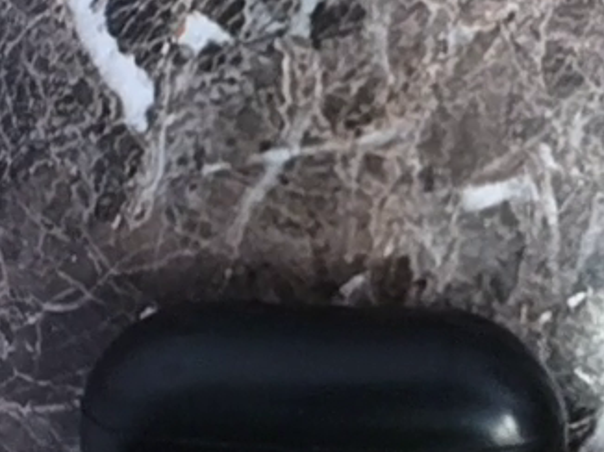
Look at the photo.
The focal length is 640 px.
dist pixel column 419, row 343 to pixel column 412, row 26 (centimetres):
4.4
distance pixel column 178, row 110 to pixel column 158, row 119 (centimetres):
0.3
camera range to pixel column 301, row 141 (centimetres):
9.1
